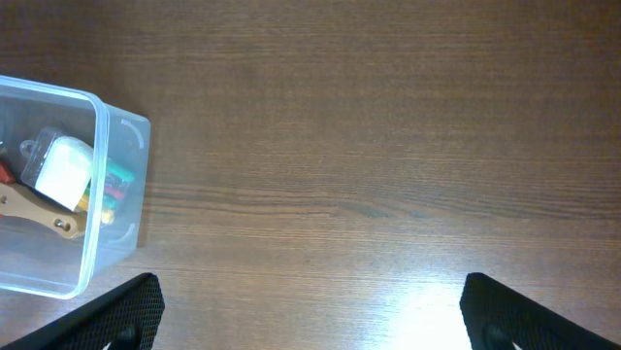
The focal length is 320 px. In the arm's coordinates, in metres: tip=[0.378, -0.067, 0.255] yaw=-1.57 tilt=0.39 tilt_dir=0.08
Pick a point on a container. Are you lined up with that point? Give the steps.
Container: at (50, 262)
Spot straight below the gripper: (316, 194)
Gap right in the image ≈ -0.324 m
Gap up in the image ≈ -0.089 m
Image right, in the arm's axes = (cos(yaw), sin(yaw)) = (cos(-1.57), sin(-1.57)) = (0.001, -1.000)
Image up, in the arm's axes = (-sin(yaw), cos(yaw)) = (1.000, 0.001)
Move = gap right × image right + gap up × image up = -0.324 × (0.001, -1.000) + (-0.089) × (1.000, 0.001) = (-0.089, 0.324) m
Target = tip + move = (0.378, -0.067) + (-0.089, 0.324) = (0.289, 0.257) m
Length of the move = √((-0.089)² + 0.324²) = 0.336 m
Lined up (within 0.02 m)? 0.336 ≥ 0.02, so no
